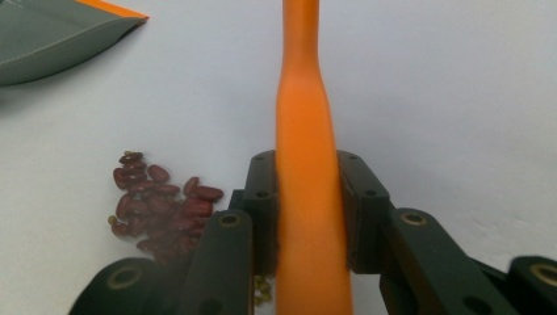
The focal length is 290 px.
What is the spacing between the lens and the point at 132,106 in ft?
0.699

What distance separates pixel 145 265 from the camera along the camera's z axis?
0.061m

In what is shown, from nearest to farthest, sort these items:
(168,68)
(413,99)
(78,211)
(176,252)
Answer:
(176,252) → (78,211) → (413,99) → (168,68)

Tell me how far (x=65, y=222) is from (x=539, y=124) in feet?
0.975

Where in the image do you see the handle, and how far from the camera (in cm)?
[302,99], 9.7 cm

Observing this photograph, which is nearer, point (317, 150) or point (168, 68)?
point (317, 150)

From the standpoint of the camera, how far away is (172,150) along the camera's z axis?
19.0 centimetres

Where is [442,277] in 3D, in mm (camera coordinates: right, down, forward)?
(29, 22, 50)

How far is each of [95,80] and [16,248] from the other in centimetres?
13.3

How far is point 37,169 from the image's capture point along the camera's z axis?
19.2 cm

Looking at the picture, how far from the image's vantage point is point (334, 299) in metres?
0.072

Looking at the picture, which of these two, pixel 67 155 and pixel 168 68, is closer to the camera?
pixel 67 155

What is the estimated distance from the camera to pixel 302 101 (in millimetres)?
97

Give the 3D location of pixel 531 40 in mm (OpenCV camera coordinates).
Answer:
(189, -87, 212)

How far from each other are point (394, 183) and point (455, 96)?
0.269 feet

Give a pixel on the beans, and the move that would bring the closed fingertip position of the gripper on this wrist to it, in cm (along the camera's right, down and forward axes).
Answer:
(158, 202), offset (-8.0, 2.1, 5.8)

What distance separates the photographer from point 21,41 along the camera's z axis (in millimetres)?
263

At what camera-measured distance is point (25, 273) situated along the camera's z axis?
0.157m

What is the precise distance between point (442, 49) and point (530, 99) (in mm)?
67
